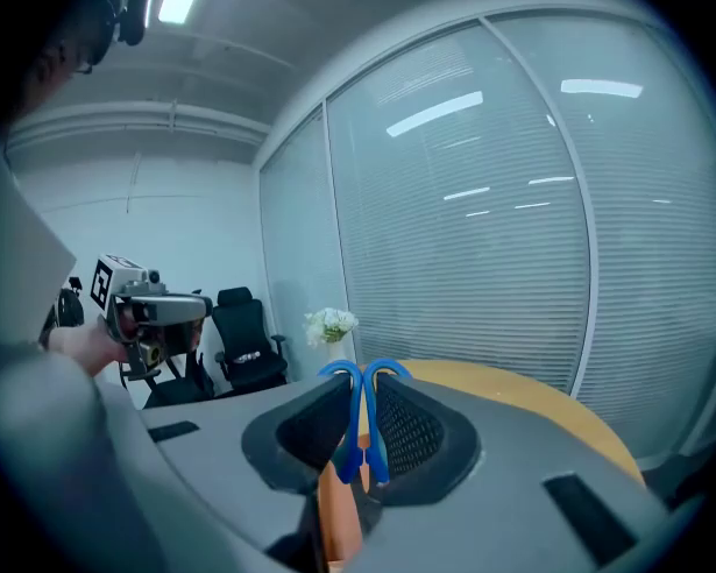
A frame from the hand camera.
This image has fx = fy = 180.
1. From this vantage point, how far off is point 452,312? Answer in mm. Number only.
656
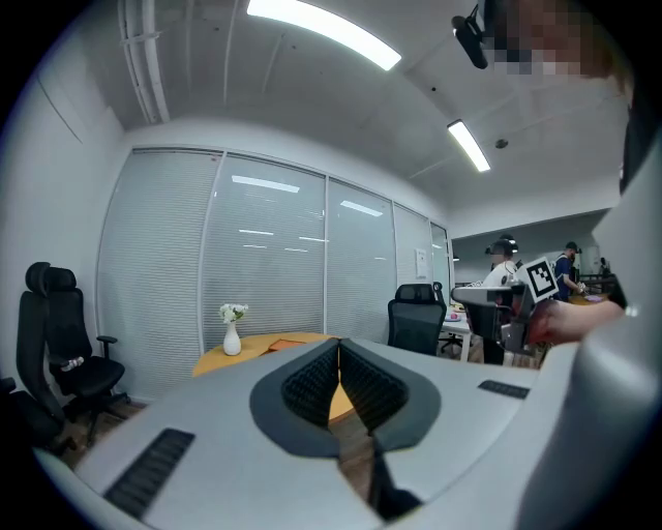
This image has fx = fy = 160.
2. From this vantage point, how far off is point 441,248? Answer in mm. Number only.
2950
